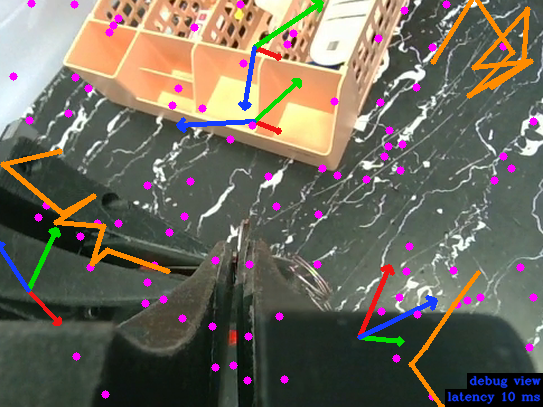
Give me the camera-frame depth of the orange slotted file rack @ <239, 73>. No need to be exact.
approximately 48 cm
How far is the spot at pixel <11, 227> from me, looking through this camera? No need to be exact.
approximately 16 cm
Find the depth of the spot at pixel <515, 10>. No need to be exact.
approximately 45 cm
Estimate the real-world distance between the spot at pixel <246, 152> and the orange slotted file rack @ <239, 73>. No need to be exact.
approximately 9 cm
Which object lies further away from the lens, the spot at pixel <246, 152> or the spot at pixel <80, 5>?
the spot at pixel <80, 5>
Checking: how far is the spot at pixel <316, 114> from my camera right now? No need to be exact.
approximately 48 cm
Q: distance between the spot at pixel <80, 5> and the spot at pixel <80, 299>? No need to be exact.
approximately 61 cm
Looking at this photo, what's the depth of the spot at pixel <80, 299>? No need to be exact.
approximately 15 cm
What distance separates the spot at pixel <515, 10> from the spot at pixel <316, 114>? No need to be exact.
approximately 23 cm
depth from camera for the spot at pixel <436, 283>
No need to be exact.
approximately 40 cm
